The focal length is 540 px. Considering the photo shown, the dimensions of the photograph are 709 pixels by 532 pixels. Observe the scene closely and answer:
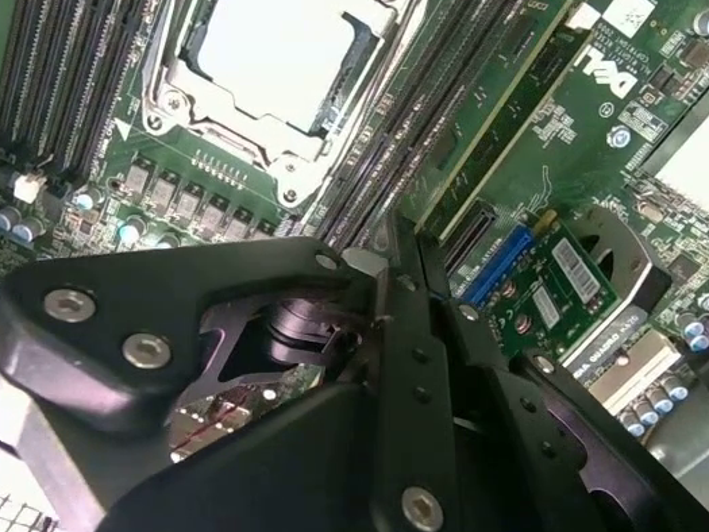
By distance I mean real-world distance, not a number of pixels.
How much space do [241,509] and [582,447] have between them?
0.075 meters

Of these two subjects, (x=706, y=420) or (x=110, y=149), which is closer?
(x=110, y=149)

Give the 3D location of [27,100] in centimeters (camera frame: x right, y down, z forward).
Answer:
(-11.9, -6.0, 19.6)

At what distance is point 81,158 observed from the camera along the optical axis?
0.203 meters

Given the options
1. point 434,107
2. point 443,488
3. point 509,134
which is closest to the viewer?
point 443,488

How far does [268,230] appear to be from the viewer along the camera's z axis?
218 millimetres

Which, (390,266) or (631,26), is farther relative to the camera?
(631,26)

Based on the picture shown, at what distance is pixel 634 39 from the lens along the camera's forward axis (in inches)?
7.01

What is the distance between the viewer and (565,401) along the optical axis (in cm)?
11.2

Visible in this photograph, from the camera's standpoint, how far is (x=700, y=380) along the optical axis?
241 mm

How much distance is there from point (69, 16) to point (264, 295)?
0.475ft

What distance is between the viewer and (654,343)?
0.742 ft

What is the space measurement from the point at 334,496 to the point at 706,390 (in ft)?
0.791

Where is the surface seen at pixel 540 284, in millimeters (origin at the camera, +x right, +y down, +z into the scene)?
(64, 6, 182)

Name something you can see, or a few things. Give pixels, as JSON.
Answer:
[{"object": "thin green strip", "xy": [509, 112]}]

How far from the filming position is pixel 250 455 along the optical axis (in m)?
0.069

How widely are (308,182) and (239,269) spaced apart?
0.112 metres

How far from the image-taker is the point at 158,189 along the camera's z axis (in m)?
0.212
